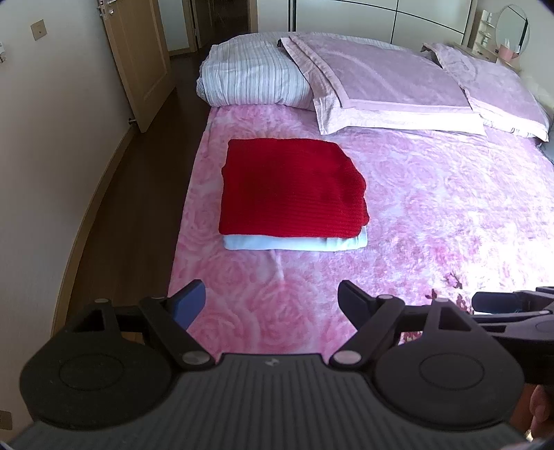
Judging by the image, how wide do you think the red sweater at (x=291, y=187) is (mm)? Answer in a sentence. The real width of the red sweater at (x=291, y=187) is roughly 264 millimetres.
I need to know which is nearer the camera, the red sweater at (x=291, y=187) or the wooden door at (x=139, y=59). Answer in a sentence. Comparing the red sweater at (x=291, y=187) with the wooden door at (x=139, y=59), the nearer to the camera is the red sweater.
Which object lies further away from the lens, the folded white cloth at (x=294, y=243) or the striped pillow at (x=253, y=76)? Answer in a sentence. Of the folded white cloth at (x=294, y=243) and the striped pillow at (x=253, y=76), the one with the larger depth is the striped pillow.
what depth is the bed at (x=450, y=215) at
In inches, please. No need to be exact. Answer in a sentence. The bed at (x=450, y=215) sits 21 inches from the camera.
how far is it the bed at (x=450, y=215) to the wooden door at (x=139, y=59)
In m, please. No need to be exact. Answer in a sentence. From the bed at (x=450, y=215) to the wooden door at (x=139, y=59) it is 1.90 metres.
